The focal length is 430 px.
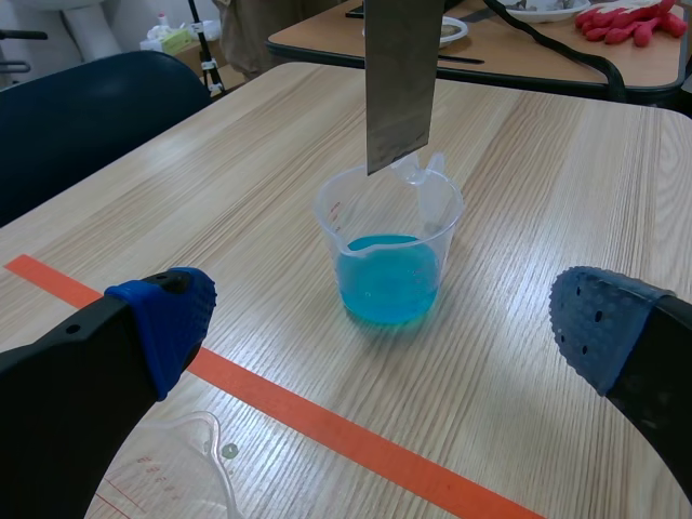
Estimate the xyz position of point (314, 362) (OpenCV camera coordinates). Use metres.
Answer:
(-0.024, 0.064, 0.291)

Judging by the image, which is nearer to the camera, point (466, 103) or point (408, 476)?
point (408, 476)

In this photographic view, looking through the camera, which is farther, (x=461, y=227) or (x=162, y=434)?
(x=461, y=227)

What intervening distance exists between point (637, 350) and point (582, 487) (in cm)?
18.3

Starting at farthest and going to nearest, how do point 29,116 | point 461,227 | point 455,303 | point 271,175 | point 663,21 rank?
point 663,21 → point 29,116 → point 271,175 → point 461,227 → point 455,303

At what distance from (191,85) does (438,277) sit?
0.54 metres

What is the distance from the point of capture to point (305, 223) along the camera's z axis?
40.4cm

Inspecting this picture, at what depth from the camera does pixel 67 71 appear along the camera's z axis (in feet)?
1.82

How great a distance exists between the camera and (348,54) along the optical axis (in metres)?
0.72

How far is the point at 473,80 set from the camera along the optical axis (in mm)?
632

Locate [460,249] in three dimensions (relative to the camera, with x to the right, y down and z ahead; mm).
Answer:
(94, -16, 360)

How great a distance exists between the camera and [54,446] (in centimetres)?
6.6

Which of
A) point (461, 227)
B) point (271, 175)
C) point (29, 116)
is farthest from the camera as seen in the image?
point (29, 116)

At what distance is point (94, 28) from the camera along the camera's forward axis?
2.01 m

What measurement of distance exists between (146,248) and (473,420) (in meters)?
0.32

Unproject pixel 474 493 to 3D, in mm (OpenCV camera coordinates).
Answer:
(66, 119, 223)

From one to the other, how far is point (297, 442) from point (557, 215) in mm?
296

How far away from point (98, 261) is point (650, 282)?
46.3cm

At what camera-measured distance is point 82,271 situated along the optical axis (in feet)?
1.25

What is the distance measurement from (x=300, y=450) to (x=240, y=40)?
1.12m

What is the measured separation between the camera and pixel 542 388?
0.26m

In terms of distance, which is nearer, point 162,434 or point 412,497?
point 412,497

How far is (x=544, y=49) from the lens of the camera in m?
0.67
